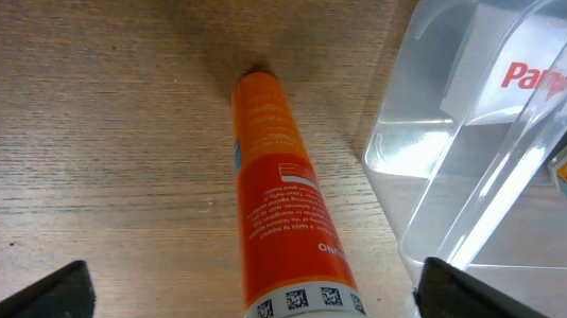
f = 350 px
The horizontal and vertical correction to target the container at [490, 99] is 10.3 centimeters to the right and 2.8 centimeters up.
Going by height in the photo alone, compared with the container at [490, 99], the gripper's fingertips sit lower.
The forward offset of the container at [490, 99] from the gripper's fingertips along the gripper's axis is 7.7 centimeters.
